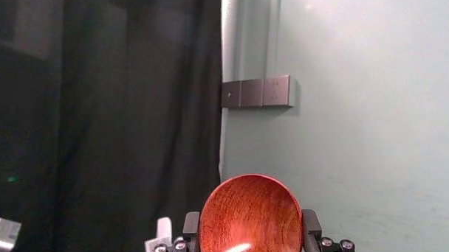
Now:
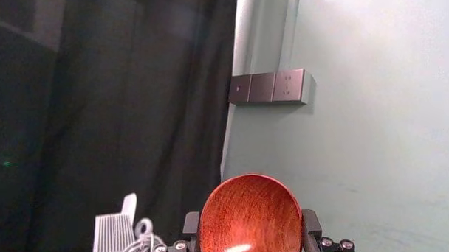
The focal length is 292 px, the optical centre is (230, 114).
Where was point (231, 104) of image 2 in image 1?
[224, 108]
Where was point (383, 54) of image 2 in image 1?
[358, 60]
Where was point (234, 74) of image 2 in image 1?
[224, 80]
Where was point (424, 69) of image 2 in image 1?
[393, 74]
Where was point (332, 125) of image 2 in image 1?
[317, 125]
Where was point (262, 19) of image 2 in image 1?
[246, 27]
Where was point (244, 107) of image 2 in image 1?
[236, 111]
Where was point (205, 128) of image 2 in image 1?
[202, 133]
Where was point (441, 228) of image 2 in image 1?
[411, 209]
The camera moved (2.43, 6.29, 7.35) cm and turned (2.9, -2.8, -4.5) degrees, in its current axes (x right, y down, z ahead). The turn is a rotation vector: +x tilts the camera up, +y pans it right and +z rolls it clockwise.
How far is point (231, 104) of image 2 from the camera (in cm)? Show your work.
Same point in image 1: (224, 108)
Lens distortion: small
Without the rotation = (224, 108) rotated by (-2.9, 2.8, 4.5) degrees = (238, 123)
Parallax in y = 123 - 104 = 19 px
Pixels from centre = 123 - 114 = 9 px
Depth = (focal length * move down - pixels from centre * move ahead) / parallax = (292 * 6.29 - 9 * 7.35) / 19 = (1836.68 - 66.15) / 19 = 1770.53 / 19 = 93.2 cm
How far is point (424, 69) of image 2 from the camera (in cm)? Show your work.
Same point in image 1: (393, 74)
Lens distortion: small
Without the rotation = (393, 74) rotated by (-2.9, 2.8, 4.5) degrees = (414, 102)
Parallax in y = 102 - 69 = 33 px
Pixels from centre = 102 - 114 = -12 px
Depth = (focal length * move down - pixels from centre * move ahead) / parallax = (292 * 6.29 - (-12) * 7.35) / 33 = (1836.68 - (-88.2)) / 33 = 1924.88 / 33 = 58.3 cm
